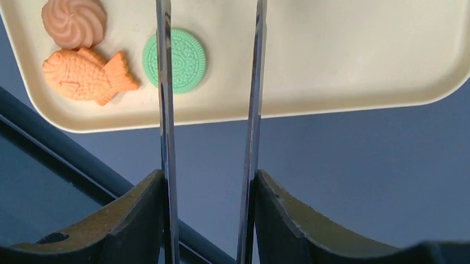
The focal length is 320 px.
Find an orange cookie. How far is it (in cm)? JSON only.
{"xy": [79, 75], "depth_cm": 21.7}
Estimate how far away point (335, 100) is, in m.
0.23
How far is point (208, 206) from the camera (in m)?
0.28
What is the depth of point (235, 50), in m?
0.22
